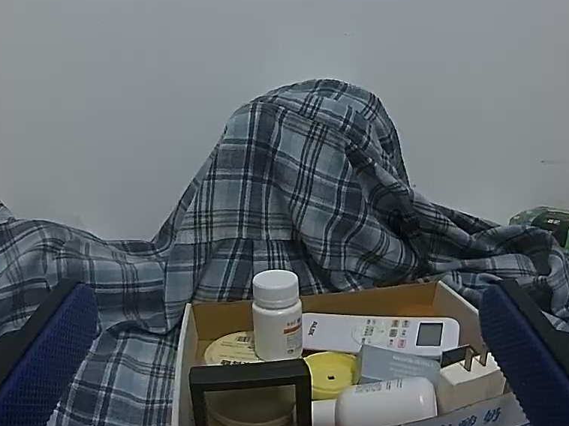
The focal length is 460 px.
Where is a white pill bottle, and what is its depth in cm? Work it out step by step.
Location: (275, 289)
Endpoints: (252, 315), (302, 315)
Apparent size = 302 - 252 = 50 px
True size ≈ 3.2 cm
Depth = focal length · true size / apparent size = 460 · 3.2 / 50 = 29.4 cm
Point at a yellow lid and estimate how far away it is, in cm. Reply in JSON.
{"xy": [333, 370], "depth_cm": 31.6}
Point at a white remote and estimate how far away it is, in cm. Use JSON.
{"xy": [341, 334], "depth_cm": 36.5}
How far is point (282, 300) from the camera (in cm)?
28.1
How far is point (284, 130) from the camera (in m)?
0.43
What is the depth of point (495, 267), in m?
0.44
